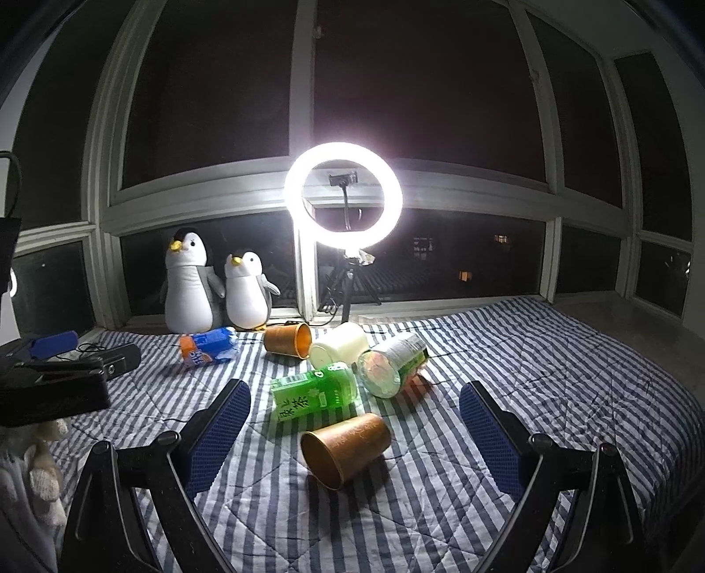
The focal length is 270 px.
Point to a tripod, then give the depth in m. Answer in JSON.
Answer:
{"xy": [344, 196], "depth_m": 0.614}

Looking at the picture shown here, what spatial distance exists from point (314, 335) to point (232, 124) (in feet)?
2.126

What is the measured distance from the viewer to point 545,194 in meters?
0.740

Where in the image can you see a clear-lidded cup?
(390, 364)

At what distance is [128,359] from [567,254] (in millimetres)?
1324

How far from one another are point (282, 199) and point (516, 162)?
31.58 inches

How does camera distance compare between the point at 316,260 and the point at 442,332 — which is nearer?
the point at 442,332

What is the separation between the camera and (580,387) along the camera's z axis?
0.366 metres

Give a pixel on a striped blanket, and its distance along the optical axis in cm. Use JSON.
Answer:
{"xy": [529, 375], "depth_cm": 43.4}

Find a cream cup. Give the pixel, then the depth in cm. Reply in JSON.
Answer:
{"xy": [339, 346], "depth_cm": 47.4}

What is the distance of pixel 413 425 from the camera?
0.355m

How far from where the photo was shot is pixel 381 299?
2.825 feet

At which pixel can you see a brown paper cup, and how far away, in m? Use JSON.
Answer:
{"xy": [346, 450], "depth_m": 0.249}

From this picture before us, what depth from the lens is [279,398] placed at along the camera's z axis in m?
0.350

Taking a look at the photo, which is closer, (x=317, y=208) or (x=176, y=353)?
(x=176, y=353)

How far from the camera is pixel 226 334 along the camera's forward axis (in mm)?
519

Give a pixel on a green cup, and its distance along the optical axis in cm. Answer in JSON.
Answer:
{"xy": [315, 392], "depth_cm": 36.7}

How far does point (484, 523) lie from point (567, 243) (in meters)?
1.139

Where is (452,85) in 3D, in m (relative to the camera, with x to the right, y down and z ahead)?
(0.326, -0.729, 0.637)

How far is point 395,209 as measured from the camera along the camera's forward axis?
0.560 m

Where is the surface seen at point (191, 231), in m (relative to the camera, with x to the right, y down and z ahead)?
(-0.444, -0.203, 0.627)

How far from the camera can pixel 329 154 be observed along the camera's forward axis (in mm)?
496

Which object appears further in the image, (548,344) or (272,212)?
(272,212)
